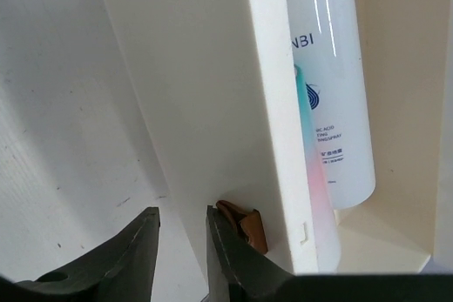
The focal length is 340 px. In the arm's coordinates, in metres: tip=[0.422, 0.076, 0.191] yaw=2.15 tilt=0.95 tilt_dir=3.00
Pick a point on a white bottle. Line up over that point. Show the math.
White bottle: at (327, 76)
Where the gripper would land: (43, 160)
Gap right in the image ≈ 0.097 m
Gap up in the image ≈ 0.063 m
Image right, in the arm's axes = (cos(yaw), sin(yaw)) = (cos(2.15), sin(2.15)) = (-0.547, 0.837)
Image up, in the arm's axes = (-sin(yaw), cos(yaw)) = (-0.837, -0.547)
Move = gap right · image right + gap up · image up = 0.097 · (-0.547, 0.837) + 0.063 · (-0.837, -0.547) = (-0.106, 0.047) m
New position = tip + move = (0.422, 0.076) + (-0.106, 0.047) = (0.316, 0.123) m
Distance to move = √((-0.106)² + 0.047²) = 0.116 m
Lined up before the move (within 0.02 m)? 0.116 ≥ 0.02, so no
